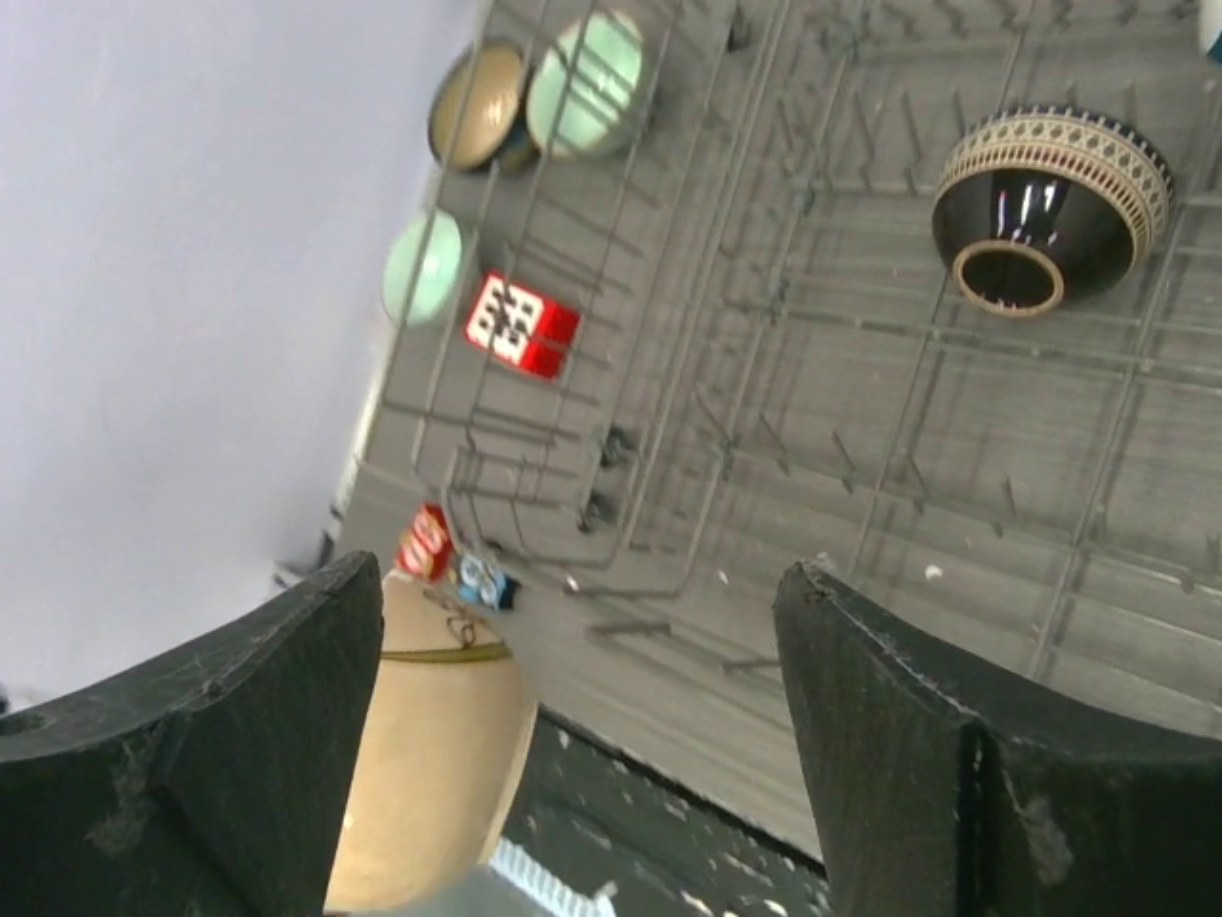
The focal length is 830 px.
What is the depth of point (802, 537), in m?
0.551
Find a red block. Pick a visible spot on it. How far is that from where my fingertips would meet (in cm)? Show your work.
Where the fingertips would meet: at (576, 569), depth ≈ 14.9 cm
Red block: at (522, 325), depth ≈ 70.3 cm
Ahead = object depth - fingertip depth = 70.3 - 14.9 = 55.4 cm
Right of the fingertips ≈ -5.7 cm
Down from the fingertips ≈ -14.0 cm
Distance = √(ahead² + right² + down²) = √(55.4² + (-5.7)² + (-14.0)²) = 57.4 cm
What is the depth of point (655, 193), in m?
0.678
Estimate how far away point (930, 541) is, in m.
0.501
